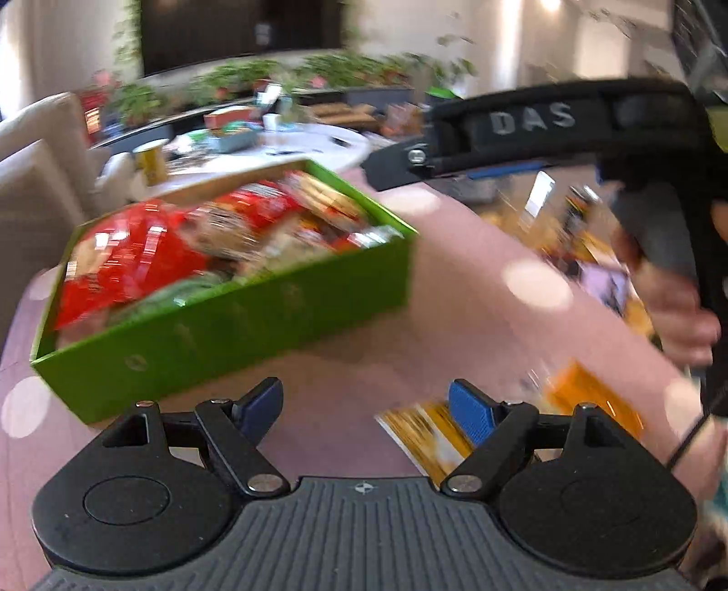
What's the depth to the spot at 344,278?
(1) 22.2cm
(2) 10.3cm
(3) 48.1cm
1
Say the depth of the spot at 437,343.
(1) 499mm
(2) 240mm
2
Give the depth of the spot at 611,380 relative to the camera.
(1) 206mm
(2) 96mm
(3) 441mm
1
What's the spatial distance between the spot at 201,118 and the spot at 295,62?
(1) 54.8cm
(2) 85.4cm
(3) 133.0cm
2
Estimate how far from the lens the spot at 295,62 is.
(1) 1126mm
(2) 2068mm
2
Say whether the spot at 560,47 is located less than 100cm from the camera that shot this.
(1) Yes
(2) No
2
